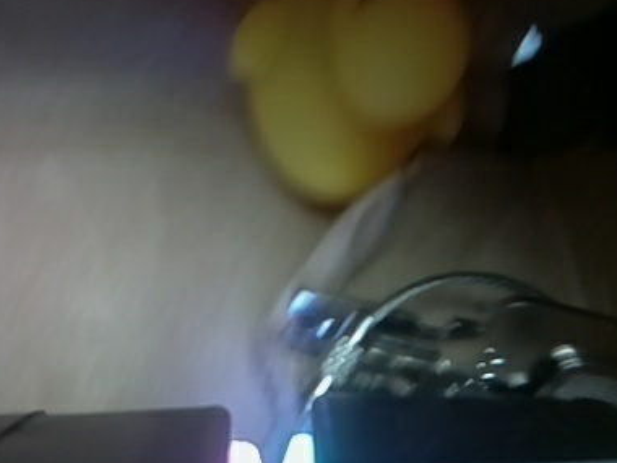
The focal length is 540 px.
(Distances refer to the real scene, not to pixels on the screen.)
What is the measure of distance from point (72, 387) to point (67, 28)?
0.05 metres

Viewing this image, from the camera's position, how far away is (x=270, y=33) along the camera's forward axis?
0.236 feet

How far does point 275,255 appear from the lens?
8.0 cm

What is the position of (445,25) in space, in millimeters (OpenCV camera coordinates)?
(17, -25, 66)

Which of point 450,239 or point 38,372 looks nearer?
point 38,372

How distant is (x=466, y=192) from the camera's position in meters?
0.09

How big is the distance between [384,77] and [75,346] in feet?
0.17

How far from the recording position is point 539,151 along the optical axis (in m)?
0.09

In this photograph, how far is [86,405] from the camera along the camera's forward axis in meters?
0.06

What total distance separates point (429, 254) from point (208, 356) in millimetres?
39

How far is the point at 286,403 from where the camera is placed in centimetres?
7.3

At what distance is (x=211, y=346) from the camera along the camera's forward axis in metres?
0.07

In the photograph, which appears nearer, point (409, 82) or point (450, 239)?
point (409, 82)

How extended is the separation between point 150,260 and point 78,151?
1.9 centimetres

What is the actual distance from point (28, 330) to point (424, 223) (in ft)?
0.20

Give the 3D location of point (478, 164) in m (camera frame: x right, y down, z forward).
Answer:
(0.028, -0.011, 0.092)

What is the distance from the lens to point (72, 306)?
0.07 m

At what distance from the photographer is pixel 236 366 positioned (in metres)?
0.07

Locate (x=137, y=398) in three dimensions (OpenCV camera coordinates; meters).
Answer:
(-0.022, 0.021, 0.066)

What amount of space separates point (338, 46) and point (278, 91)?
1.0 centimetres

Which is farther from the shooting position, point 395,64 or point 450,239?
point 450,239
